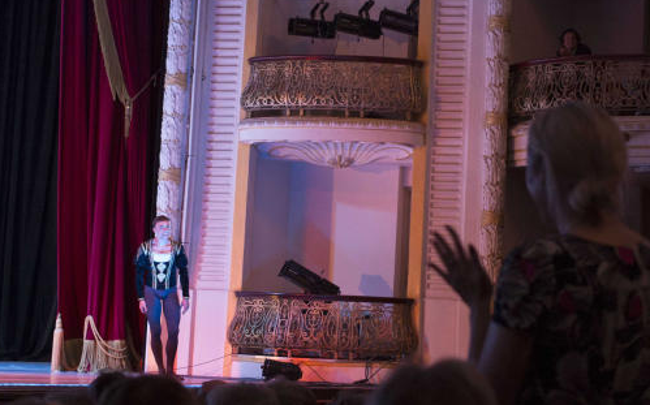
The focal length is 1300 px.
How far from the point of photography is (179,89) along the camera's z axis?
47.0 ft

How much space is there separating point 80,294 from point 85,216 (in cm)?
85

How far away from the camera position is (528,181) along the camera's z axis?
2.40 meters

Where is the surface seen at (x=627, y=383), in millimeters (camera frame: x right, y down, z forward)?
(516, 310, 2205)

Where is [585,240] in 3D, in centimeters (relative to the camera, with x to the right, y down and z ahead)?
(44, 6, 220)

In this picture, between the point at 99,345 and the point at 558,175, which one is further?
the point at 99,345

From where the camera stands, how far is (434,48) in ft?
46.4

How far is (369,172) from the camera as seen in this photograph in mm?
15880

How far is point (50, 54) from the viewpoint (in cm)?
1614

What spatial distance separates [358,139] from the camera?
1383 cm

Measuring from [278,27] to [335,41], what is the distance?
0.73 meters

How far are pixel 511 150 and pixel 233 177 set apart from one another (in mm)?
3046

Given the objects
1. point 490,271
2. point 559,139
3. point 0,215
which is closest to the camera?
point 559,139

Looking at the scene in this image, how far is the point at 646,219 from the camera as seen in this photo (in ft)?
51.7

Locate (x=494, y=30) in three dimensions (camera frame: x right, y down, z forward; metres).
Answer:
(1.81, -1.84, 13.86)

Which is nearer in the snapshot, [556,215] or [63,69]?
[556,215]

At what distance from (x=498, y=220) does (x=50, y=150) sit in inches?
227

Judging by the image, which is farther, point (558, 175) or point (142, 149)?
point (142, 149)

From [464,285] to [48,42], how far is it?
14.5 meters

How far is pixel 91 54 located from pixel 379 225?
390cm

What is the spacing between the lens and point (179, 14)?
568 inches

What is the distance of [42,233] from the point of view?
16107 millimetres

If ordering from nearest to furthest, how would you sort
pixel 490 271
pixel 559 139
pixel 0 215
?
pixel 559 139 < pixel 490 271 < pixel 0 215
